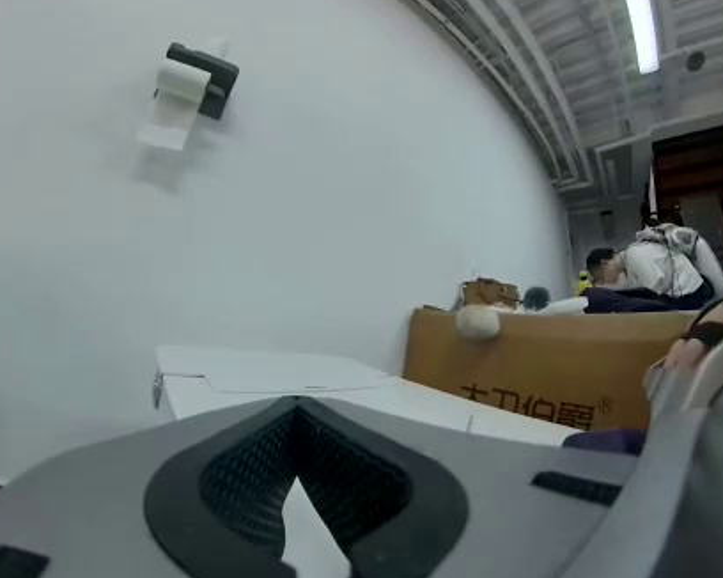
Between pixel [474, 298] and pixel [286, 314], the lens is nearest to pixel [286, 314].
Comparing how far pixel [105, 417] and pixel [429, 339] are from the camera, the nearer is pixel [105, 417].
The camera sees pixel [415, 45] at a depth of 111.3cm.
The estimated depth of pixel [344, 359] from the camera is 56.9cm.
The distance from pixel [105, 417] to pixel [286, 314] is 46.3cm.
The Euclidean distance from pixel [227, 185] to pixel [429, 339] measures 72.0cm.
